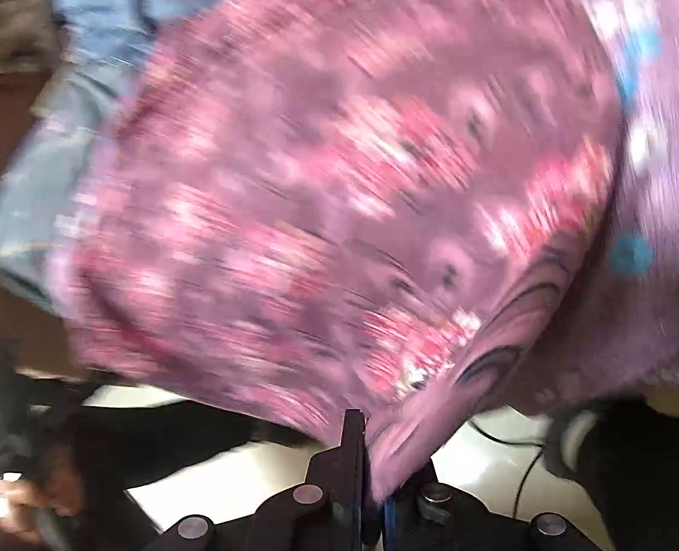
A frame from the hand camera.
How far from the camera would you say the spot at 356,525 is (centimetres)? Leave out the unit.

6.6

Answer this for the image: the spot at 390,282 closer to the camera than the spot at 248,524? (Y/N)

N

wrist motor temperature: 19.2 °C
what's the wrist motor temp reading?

19.2 °C

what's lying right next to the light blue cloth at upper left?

The pink and mauve flower-patterned fabric is right next to it.

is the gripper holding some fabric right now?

Yes, a piece of fabric is pinched between its jaws.

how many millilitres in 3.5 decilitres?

3.5 decilitres is 350 millilitres.

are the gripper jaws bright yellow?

No, the jaws are black.

